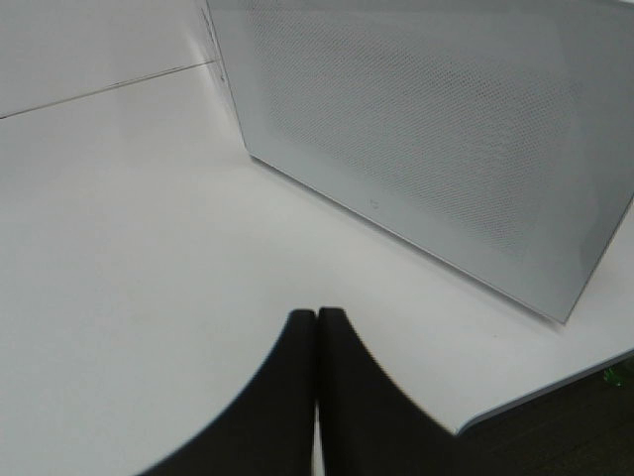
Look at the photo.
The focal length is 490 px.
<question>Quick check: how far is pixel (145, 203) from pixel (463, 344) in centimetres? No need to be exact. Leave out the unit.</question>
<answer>35</answer>
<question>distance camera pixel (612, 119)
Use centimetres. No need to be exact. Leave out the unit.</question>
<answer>24</answer>
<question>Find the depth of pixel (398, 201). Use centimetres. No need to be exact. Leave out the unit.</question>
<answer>42</answer>
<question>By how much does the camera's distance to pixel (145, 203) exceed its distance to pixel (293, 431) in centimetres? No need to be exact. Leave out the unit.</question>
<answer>46</answer>
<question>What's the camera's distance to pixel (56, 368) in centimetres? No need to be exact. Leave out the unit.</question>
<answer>40</answer>
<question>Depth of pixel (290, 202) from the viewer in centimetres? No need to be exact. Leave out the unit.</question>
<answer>50</answer>
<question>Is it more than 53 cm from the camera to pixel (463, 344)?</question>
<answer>No.</answer>
